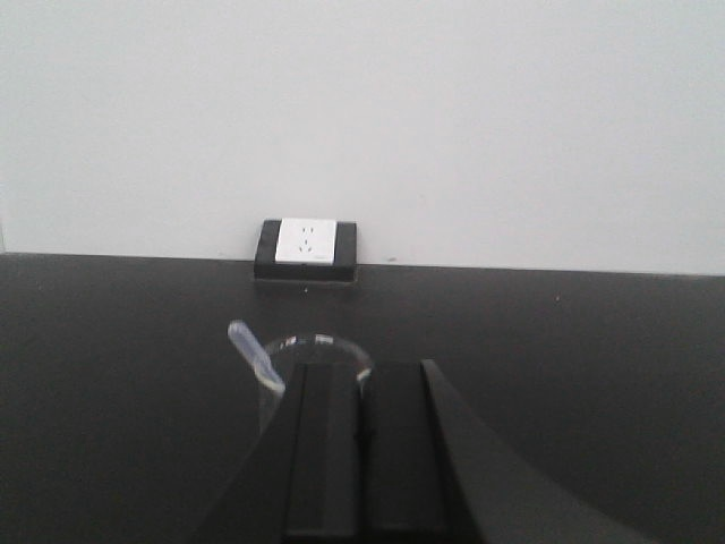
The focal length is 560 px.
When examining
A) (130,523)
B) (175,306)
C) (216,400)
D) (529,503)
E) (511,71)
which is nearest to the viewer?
(529,503)

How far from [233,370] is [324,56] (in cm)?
47.4

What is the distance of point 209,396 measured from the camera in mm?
506

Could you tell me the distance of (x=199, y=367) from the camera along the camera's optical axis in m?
0.56

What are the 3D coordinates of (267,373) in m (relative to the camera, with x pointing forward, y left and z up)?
(0.361, 0.061, -0.076)

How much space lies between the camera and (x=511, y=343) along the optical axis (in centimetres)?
62.2

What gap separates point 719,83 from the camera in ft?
2.60

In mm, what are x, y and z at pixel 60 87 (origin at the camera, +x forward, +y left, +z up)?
(824, 442, 246)

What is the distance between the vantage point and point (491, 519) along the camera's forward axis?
67 millimetres

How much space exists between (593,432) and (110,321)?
1.730ft

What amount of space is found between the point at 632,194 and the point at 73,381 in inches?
30.54

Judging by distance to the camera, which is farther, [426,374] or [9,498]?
[9,498]

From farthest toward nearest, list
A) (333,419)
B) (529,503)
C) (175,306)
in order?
(175,306) → (333,419) → (529,503)

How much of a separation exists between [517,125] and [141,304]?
577 mm

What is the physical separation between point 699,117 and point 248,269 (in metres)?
0.69

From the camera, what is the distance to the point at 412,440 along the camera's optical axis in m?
0.09

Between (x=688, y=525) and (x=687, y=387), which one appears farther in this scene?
(x=687, y=387)

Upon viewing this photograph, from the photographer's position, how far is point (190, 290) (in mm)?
761

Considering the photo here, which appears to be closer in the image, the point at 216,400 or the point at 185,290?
the point at 216,400

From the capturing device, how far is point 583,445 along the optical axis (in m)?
0.45

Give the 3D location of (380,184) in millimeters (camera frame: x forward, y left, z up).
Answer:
(853, -27, 109)

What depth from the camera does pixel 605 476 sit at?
0.41 meters

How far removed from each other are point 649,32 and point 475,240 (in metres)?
0.37
